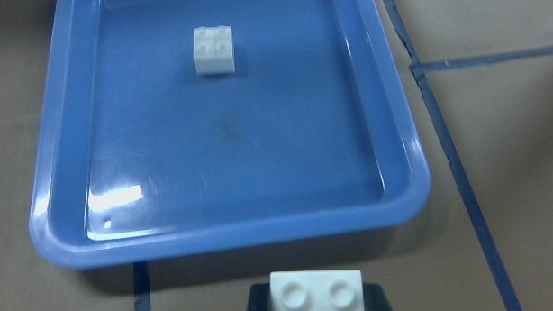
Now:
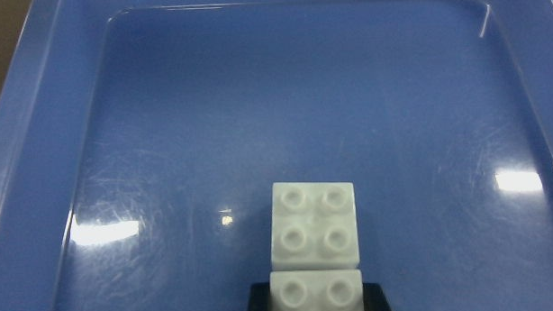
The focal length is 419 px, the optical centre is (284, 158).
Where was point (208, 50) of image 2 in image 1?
out of view
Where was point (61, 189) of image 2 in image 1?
[91, 45]
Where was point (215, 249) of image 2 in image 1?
[170, 66]
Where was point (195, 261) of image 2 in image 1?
[161, 71]
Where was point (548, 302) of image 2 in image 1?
[325, 76]
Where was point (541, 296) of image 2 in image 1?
[323, 74]
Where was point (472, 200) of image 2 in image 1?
[296, 39]
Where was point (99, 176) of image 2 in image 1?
[109, 40]
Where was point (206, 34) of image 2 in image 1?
out of view
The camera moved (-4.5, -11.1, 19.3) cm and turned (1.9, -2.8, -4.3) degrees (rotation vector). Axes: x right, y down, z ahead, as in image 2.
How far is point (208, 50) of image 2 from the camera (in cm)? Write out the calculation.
Match in image 1: out of view, so can't triangulate
Depth by eye ≈ 22.4 cm
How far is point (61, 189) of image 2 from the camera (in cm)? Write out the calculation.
Match in image 1: (91, 45)
Lens distortion: small
Corrected for the turn = (91, 45) rotated by (-1.9, 2.8, 4.3) degrees = (125, 49)
Parallax in y = 49 - 189 = -140 px
Pixels from centre = 49 - 158 = -109 px
Depth = (focal length * move down - pixels from centre * move ahead) / parallax = (419 * (-11.1) - (-109) * 19.3) / (-140) = (-4650.9 - (-2103.7)) / (-140) = -2547.2 / (-140) = 18.2 cm
